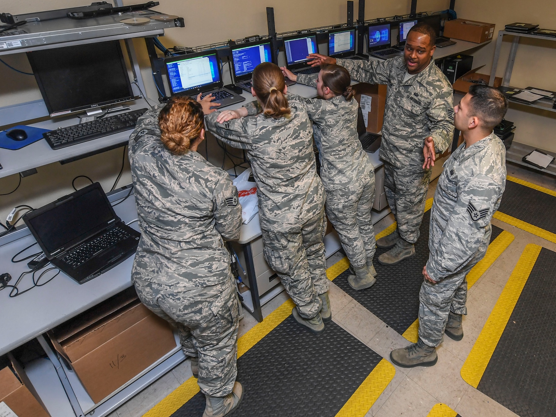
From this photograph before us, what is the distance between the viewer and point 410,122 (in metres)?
2.46

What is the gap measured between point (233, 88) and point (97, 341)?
185 centimetres

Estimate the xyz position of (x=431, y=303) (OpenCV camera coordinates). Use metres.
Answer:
(0.82, 0.50, 1.90)

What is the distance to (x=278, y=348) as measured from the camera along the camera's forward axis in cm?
228

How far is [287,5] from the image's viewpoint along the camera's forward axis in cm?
309

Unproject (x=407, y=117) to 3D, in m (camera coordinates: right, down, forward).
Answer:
(0.89, -0.62, 2.46)

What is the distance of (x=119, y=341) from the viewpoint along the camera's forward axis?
1866mm

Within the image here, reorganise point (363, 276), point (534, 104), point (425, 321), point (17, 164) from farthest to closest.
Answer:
point (534, 104), point (363, 276), point (425, 321), point (17, 164)

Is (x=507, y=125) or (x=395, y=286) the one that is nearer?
(x=395, y=286)

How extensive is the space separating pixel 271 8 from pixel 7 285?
2556 mm

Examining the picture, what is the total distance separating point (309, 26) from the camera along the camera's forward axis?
3.33 m

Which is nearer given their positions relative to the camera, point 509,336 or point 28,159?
point 28,159

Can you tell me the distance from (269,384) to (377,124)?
7.74ft

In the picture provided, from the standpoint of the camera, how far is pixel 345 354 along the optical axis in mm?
2210

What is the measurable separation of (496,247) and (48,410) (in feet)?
10.6

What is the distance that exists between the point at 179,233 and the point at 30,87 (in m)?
1.38

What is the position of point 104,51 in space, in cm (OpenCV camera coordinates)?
(-97, -88, 207)

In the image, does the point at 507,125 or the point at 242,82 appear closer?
the point at 242,82

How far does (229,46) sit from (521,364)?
2797 millimetres

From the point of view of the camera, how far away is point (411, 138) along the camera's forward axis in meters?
2.49

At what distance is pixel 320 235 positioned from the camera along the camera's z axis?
2.22 meters

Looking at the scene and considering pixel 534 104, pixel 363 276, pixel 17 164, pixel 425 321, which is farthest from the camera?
pixel 534 104

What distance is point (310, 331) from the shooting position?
237 centimetres
